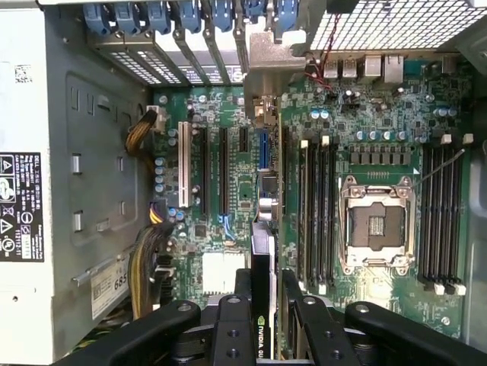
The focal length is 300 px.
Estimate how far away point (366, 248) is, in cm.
30.6
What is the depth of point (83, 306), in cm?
20.9
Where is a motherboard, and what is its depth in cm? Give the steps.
Location: (374, 158)
Edge pixels: (154, 184), (466, 200)
Apparent size = sqrt((466 - 154)^2 + (200 - 184)^2) = 312 px
True size ≈ 31.7 cm
Depth = focal length * true size / apparent size = 300 * 31.7 / 312 = 30.5 cm
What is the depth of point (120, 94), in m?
0.255
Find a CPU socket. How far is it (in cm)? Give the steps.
Location: (377, 213)
Edge pixels: (376, 265), (377, 185)
Apparent size = sqrt((377 - 376)^2 + (265 - 185)^2) = 80 px
True size ≈ 8.2 cm
Depth = focal length * true size / apparent size = 300 * 8.2 / 80 = 30.8 cm
